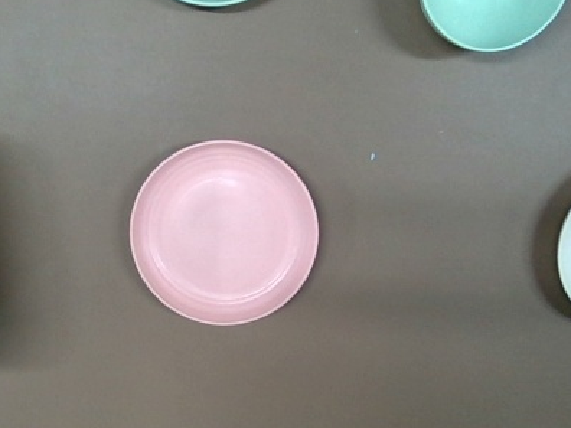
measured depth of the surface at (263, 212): 608 millimeters
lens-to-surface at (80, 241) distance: 598 millimeters
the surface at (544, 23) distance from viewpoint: 557 millimeters
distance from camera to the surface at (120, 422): 636 millimeters
